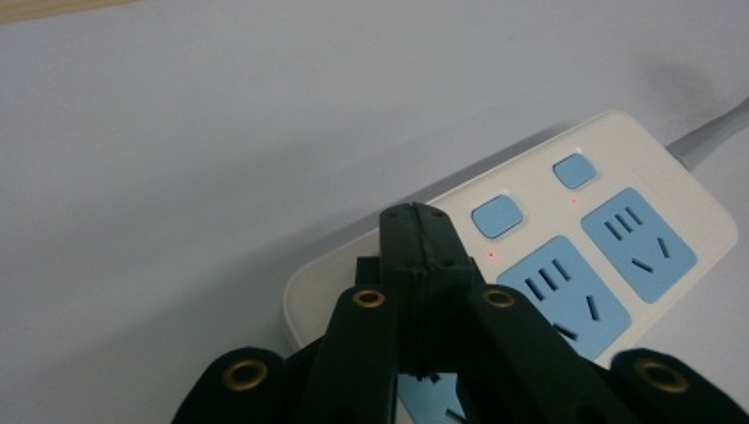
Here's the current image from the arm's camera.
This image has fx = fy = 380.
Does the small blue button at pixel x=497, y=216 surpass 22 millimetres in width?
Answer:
no
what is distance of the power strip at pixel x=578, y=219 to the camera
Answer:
132 millimetres
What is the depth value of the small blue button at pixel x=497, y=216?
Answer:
126 millimetres
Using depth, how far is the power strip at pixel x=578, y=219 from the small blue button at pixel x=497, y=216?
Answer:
31 millimetres
